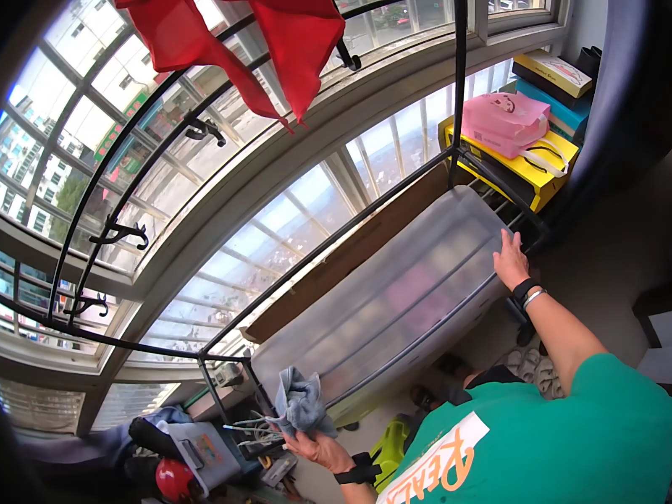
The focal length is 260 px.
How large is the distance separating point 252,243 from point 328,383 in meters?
1.461

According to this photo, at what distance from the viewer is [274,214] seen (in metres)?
1.698

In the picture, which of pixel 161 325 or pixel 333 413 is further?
pixel 161 325

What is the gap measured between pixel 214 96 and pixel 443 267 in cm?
66.5

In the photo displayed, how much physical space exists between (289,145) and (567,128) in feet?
2.516

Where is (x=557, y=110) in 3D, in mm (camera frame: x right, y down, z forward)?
(609, -423, 445)

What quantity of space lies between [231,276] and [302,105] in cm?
159.4

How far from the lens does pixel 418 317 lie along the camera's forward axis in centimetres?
62.1

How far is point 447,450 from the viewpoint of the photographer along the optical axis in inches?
7.59

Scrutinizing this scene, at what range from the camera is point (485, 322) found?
87.7cm

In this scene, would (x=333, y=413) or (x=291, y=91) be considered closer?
(x=291, y=91)

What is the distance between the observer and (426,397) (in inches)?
39.92

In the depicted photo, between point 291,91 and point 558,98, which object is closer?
point 291,91

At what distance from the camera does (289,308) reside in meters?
0.708

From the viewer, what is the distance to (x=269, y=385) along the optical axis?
1.981 ft

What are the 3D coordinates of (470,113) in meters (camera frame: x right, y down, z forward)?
(0.342, -0.375, 0.546)

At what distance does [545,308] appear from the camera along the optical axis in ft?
1.044

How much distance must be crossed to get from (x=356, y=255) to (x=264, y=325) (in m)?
0.335

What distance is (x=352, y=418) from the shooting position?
2.381 ft

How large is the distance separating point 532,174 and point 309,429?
0.745m

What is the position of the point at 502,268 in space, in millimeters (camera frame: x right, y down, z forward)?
(334, 31, 443)
